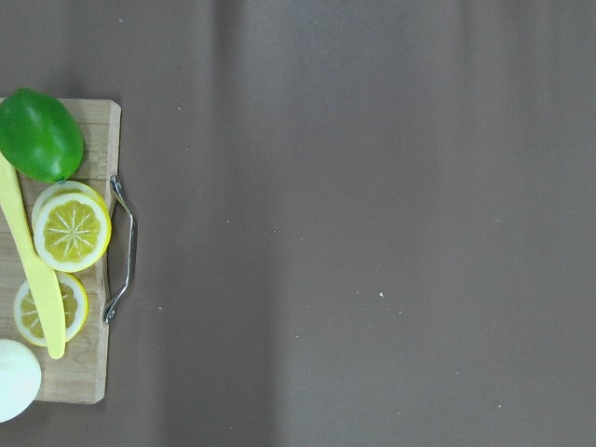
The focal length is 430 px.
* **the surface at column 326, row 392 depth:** 13.4 inches.
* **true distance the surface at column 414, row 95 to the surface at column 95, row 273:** 11.5 inches.
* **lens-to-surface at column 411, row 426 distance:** 13.2 inches.
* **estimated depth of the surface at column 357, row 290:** 13.5 inches.
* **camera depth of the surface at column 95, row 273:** 13.3 inches.
